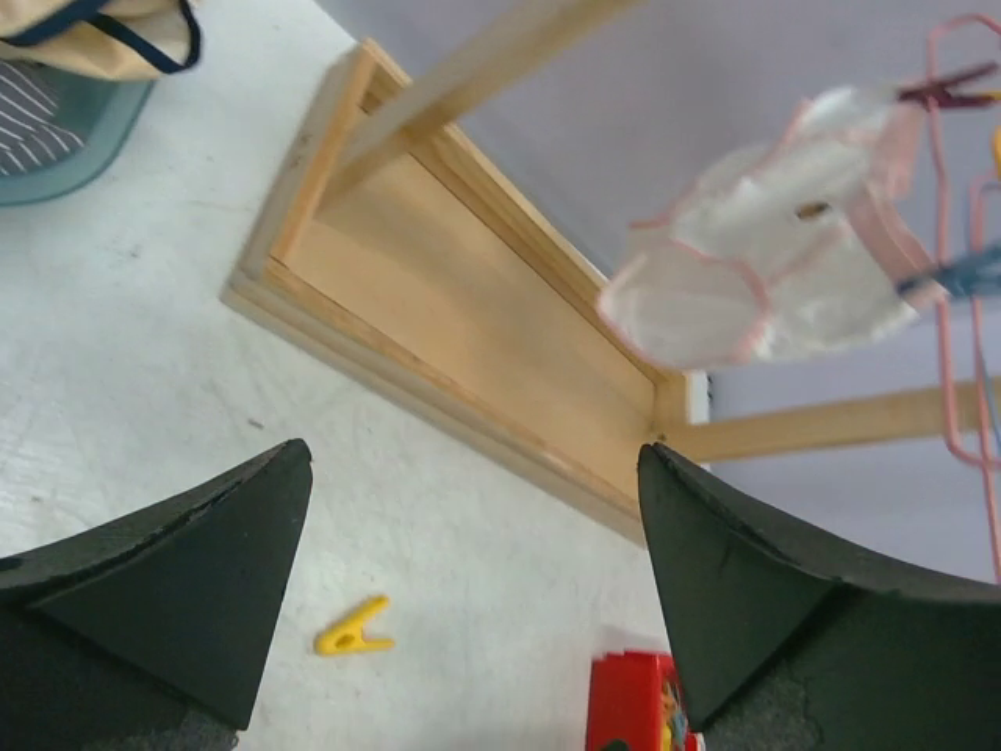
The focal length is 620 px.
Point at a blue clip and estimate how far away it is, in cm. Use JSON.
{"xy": [940, 276], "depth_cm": 31.2}
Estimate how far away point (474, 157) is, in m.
0.54
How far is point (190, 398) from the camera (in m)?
0.36
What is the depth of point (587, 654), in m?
0.61
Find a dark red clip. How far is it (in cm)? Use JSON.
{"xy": [945, 93], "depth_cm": 41.0}
